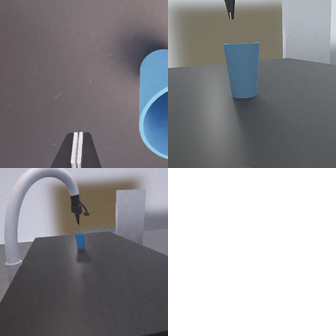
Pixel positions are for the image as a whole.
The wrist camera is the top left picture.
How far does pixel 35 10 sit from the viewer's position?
0.227 meters

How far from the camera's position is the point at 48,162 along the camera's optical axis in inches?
13.21

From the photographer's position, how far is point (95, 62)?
24.4cm

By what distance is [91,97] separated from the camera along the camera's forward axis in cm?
26.7

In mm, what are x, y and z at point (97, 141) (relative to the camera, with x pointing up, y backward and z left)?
(-87, -300, -21)

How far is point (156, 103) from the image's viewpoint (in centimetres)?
21.3

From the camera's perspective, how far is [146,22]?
0.213m

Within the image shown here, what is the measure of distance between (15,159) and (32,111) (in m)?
0.111

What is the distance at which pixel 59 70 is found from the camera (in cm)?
25.6

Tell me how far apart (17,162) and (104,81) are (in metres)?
0.218

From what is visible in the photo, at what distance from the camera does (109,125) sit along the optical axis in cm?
28.3

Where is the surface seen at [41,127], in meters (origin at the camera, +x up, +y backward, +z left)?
(-0.065, -0.303, 0.063)

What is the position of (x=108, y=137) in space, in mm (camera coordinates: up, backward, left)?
(-80, -293, -37)

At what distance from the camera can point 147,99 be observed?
142 mm
